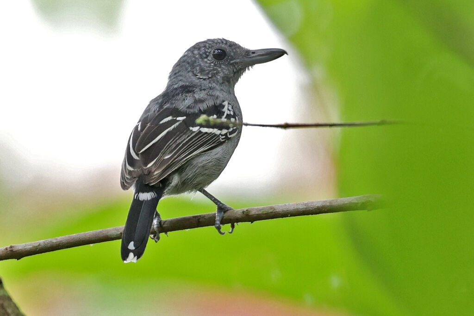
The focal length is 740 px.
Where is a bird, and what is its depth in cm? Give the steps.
Location: (184, 135)
Opposite edges: (122, 260), (234, 42)
Size in pixels = √((234 - 122)² + (260 - 42)²) = 245 px
True size ≈ 11.8 cm
Depth = focal length · true size / size in pixels = 740 · 11.8 / 245 = 35.6 cm
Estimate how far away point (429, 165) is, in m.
0.146
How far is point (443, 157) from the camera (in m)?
0.145
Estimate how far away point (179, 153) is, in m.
0.337
